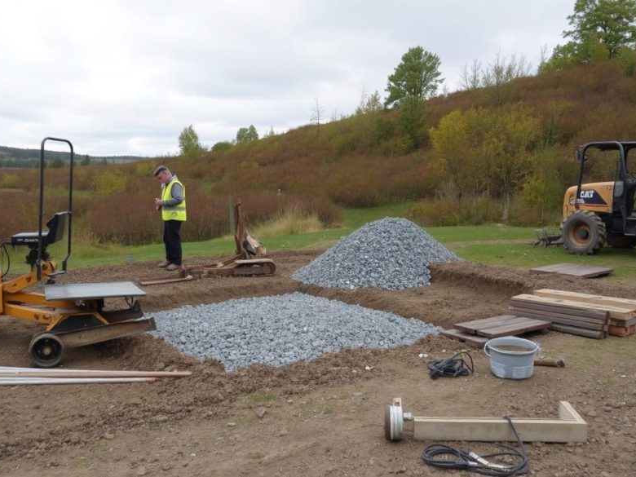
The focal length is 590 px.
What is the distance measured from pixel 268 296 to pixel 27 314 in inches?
165

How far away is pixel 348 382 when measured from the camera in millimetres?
5142

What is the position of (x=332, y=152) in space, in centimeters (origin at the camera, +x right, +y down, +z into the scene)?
(118, -699, 4787)

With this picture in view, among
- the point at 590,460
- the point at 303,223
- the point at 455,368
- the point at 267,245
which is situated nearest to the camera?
the point at 590,460

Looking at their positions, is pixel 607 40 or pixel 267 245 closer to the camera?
pixel 267 245

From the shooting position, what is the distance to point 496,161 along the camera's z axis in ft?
78.5

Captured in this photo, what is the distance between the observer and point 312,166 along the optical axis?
44177 mm

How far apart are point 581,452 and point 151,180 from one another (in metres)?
38.4

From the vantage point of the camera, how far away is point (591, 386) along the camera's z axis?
16.0 feet

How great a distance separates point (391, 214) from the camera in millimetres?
31225

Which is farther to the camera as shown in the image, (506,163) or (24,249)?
(506,163)

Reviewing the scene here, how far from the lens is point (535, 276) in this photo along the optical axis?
9.46m

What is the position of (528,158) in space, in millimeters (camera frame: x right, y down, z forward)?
(8597, -3260, 23592)

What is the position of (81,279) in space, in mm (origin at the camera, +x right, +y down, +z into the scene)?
(-4129, 712, 10419)

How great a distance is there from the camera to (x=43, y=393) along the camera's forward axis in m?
5.13

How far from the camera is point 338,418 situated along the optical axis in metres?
4.33

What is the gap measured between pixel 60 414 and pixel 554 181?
2176cm

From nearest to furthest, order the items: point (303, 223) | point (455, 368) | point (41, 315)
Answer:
point (455, 368), point (41, 315), point (303, 223)

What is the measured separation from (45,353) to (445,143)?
21.2m

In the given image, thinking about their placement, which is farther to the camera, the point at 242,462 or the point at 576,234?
the point at 576,234

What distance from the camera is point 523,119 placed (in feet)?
77.9

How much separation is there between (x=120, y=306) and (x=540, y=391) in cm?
589

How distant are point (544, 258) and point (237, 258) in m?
6.39
